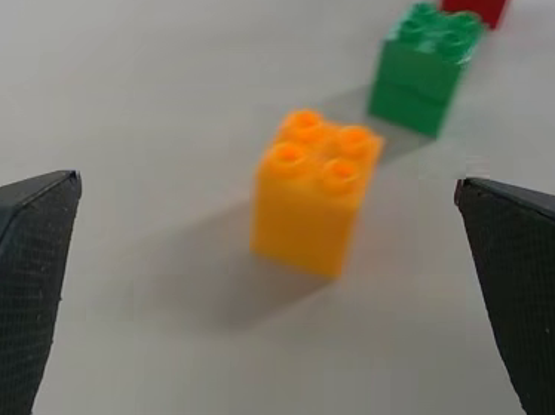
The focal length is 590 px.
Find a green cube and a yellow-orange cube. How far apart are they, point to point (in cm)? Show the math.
Green cube: at (428, 52), depth ≈ 21.5 cm
Yellow-orange cube: at (315, 169), depth ≈ 16.8 cm
Offset in the image plane ≈ 6.4 cm
Depth offset = 21.5 - 16.8 = 4.7 cm
Total distance = √(offset in the image plane² + depth offset²) = √(6.4² + 4.7²) = 7.9 cm
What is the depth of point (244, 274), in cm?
18.5
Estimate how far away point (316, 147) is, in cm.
17.3
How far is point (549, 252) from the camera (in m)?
0.075
